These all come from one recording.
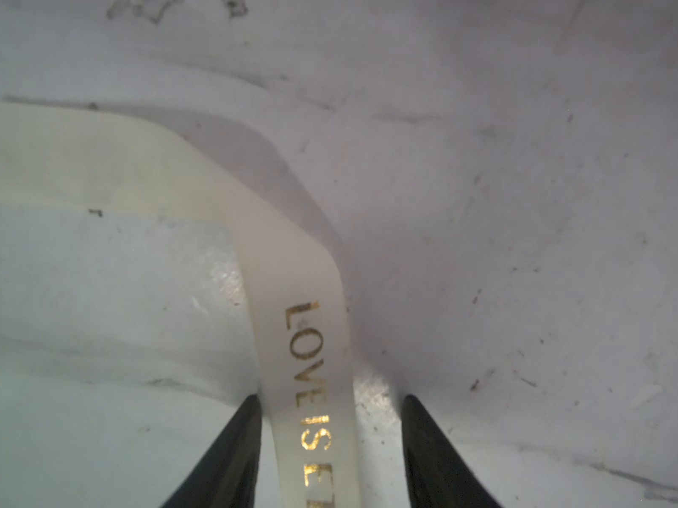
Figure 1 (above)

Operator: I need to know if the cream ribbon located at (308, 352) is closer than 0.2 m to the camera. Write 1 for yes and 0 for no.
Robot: 1
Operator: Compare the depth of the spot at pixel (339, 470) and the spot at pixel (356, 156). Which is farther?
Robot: the spot at pixel (339, 470)
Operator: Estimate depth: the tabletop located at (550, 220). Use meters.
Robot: roughly 0.080 m
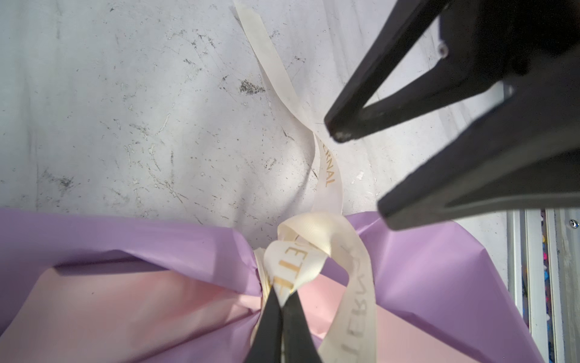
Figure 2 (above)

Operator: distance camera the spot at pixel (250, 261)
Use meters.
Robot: roughly 0.138 m
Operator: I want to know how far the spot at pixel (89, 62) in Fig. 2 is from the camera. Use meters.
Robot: roughly 0.204 m
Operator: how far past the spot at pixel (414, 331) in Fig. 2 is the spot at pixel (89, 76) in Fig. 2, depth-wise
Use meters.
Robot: roughly 0.098 m
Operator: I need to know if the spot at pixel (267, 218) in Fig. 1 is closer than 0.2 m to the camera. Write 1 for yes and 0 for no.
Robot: 1
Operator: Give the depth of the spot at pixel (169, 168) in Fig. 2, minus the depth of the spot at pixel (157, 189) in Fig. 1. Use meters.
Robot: 0.113 m
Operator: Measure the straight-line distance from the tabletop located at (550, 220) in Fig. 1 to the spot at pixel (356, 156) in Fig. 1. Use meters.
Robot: roughly 0.056 m
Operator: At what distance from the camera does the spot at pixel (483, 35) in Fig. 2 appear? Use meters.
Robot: roughly 0.076 m
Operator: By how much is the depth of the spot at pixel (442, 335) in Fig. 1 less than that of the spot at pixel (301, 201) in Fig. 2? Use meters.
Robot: 0.115 m
